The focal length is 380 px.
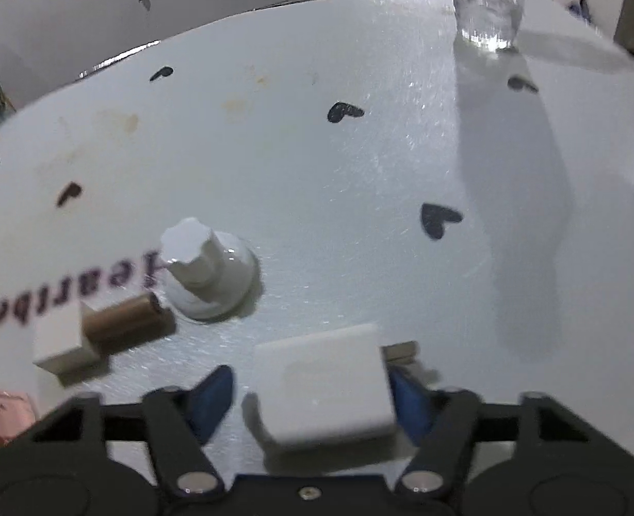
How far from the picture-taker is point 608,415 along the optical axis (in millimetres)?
132

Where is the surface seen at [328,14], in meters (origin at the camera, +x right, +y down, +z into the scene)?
(0.013, -0.277, 0.374)

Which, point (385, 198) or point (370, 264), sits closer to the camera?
point (370, 264)

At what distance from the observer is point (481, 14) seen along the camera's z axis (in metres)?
0.28

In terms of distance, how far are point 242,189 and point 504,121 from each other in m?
0.19

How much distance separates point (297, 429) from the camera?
0.12 m

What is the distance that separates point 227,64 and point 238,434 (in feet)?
1.08

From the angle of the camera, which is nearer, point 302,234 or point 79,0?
point 302,234

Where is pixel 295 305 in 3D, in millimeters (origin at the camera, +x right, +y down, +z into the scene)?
(-10, 23, 189)

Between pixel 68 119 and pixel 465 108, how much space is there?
405 mm

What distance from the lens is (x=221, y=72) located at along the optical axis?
0.33 m

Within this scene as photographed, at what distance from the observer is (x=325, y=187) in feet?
0.75

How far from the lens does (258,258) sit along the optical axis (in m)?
0.21

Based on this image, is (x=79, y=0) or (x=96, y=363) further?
(x=79, y=0)

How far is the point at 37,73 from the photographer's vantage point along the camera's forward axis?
2.765ft

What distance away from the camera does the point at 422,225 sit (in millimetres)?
204

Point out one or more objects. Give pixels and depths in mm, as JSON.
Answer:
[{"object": "white plastic charger block", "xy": [325, 389], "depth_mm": 124}]

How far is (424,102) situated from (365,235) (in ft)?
0.43
